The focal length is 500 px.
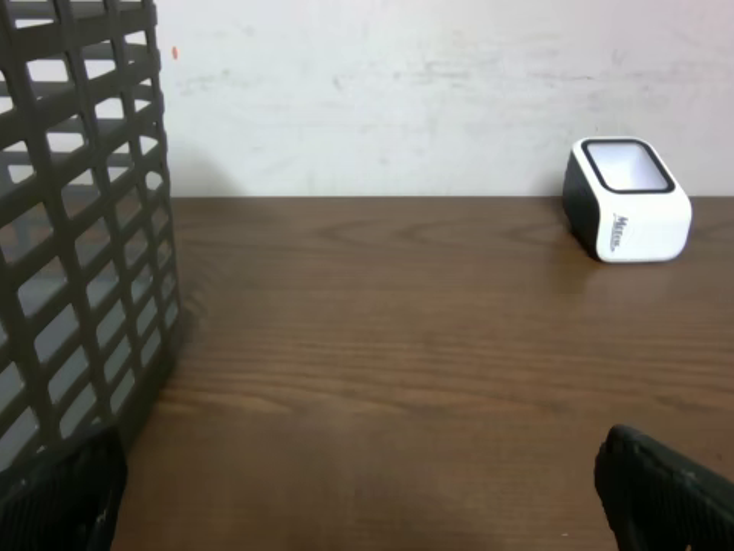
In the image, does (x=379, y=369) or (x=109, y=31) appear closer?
(x=109, y=31)

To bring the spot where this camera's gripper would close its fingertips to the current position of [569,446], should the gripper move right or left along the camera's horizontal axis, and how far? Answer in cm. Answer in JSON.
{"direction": "right", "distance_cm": 12.5}

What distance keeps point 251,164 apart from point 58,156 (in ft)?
1.326

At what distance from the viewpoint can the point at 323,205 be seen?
1.961ft

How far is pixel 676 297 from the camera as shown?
1.423 feet

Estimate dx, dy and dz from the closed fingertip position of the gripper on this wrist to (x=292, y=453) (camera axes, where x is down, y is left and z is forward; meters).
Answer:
(0.072, 0.042, 0.199)

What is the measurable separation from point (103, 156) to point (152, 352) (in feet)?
0.426

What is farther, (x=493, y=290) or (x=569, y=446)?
(x=493, y=290)

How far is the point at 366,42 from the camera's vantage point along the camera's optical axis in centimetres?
51.0

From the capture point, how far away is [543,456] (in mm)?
294

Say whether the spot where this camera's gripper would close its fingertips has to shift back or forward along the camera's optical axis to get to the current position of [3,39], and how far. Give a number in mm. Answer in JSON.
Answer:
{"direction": "forward", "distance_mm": 58}

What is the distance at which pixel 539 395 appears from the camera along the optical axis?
0.334m

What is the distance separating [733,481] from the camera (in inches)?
11.02

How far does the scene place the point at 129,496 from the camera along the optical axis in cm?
26.9

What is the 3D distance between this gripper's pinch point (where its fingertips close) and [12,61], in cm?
16.4

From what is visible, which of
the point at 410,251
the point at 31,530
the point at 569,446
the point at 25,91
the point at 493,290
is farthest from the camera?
the point at 410,251

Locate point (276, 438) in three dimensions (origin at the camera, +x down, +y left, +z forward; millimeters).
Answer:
(100, 56, 303)

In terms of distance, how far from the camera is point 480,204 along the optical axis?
1.957 ft

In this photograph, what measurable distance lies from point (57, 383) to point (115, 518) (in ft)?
0.433

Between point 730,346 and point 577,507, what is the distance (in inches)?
8.28

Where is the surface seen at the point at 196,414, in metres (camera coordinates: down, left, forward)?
(0.090, 0.111, 0.319)

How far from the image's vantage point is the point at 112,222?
22.9cm

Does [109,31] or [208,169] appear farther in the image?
[208,169]

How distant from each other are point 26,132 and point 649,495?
0.203 metres

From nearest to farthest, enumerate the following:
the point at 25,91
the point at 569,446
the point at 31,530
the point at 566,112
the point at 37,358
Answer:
1. the point at 31,530
2. the point at 25,91
3. the point at 37,358
4. the point at 569,446
5. the point at 566,112

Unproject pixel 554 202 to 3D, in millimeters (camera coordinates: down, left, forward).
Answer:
(-87, -225, 601)

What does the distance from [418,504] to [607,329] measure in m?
0.223
